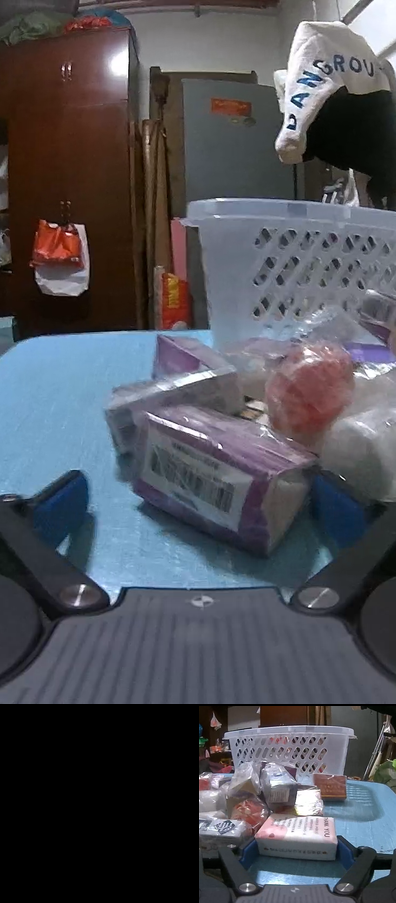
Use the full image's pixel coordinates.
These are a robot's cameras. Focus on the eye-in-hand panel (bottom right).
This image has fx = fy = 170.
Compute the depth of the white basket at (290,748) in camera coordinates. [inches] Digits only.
11.7
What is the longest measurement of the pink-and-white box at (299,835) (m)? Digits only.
0.065
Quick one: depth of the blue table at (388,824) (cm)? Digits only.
20.6
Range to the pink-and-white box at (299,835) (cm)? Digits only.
12.6
